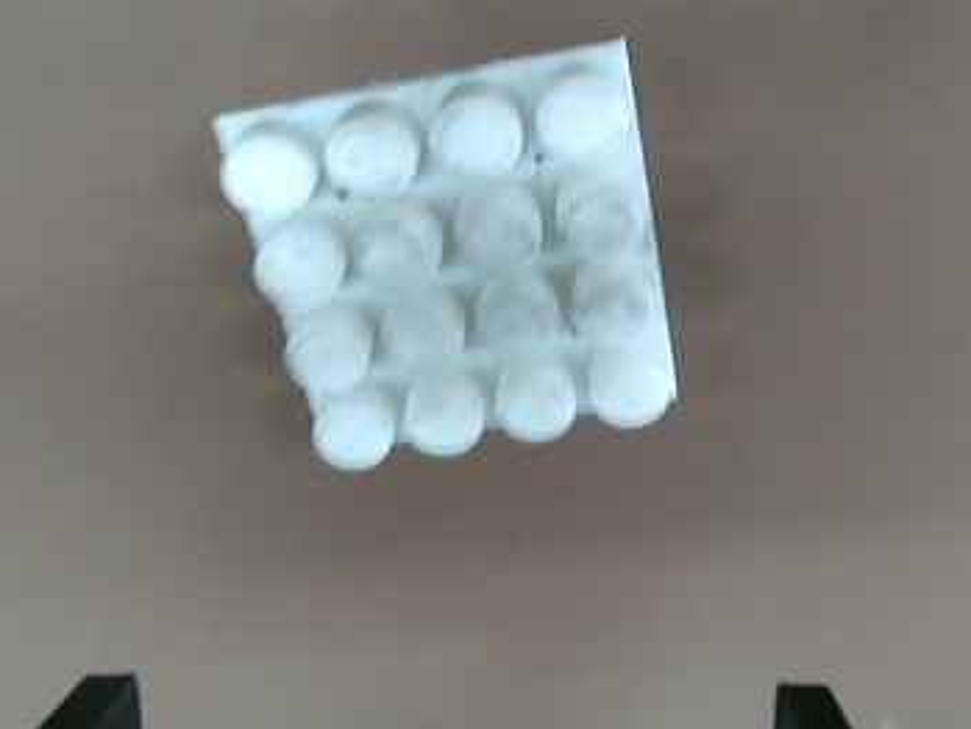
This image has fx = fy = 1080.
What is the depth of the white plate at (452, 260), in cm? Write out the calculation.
Physical size: about 12.1 cm
Opposite edges: (417, 80), (483, 435)
Size in the image = sqrt((483 - 417)^2 + (435 - 80)^2) = 361 px
Depth = focal length * physical size / size in the image = 1080 * 12.1 / 361 = 36.2 cm
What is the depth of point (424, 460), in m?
0.398
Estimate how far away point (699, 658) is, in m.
0.447
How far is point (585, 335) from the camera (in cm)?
35.5
